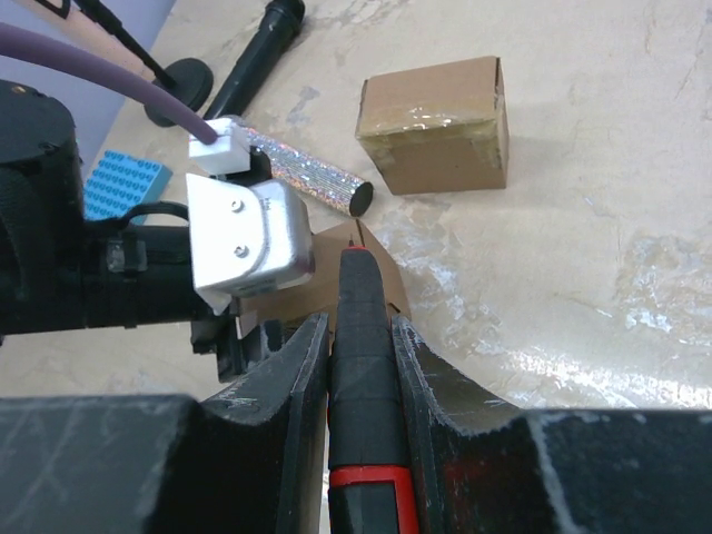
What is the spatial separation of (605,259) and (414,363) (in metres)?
0.313

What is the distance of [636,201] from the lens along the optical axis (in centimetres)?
35.9

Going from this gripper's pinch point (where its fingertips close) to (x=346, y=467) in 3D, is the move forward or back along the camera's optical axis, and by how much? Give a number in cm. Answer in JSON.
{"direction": "back", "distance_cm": 5.9}

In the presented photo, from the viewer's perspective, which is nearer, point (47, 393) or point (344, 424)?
point (344, 424)

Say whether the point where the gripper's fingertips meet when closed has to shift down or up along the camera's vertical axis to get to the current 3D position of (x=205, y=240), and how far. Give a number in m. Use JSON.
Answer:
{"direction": "up", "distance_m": 0.031}

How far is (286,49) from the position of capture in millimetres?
592

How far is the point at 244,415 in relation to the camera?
6.8 centimetres

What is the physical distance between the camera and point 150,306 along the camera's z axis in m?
0.232

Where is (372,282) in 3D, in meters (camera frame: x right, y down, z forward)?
(0.003, 0.003, 0.153)

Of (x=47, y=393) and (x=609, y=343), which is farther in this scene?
(x=47, y=393)

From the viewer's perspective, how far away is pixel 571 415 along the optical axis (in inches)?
1.32

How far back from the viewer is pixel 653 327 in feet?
1.057

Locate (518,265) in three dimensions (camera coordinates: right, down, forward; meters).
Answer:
(0.132, -0.007, 0.375)

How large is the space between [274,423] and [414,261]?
0.357 meters

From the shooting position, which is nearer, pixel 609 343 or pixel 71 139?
pixel 71 139

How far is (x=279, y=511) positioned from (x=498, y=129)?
324 mm

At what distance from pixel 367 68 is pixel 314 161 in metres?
0.161

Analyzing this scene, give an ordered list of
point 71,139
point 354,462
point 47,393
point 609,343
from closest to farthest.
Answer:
point 354,462
point 71,139
point 609,343
point 47,393

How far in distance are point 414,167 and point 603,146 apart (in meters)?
0.169

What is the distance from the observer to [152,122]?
0.643m

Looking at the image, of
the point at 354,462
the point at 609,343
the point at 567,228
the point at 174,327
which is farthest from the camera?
the point at 174,327

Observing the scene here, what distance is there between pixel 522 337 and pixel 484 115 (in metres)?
0.176

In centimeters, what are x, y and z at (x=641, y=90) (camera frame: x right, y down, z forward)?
(25.1, -16.6, 39.2)

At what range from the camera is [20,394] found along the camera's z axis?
0.535 m

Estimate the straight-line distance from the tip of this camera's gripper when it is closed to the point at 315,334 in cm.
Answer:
3.0

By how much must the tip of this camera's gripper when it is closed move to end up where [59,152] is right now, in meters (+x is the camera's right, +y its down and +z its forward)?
(-0.113, -0.063, 0.013)

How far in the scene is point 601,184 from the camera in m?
0.375
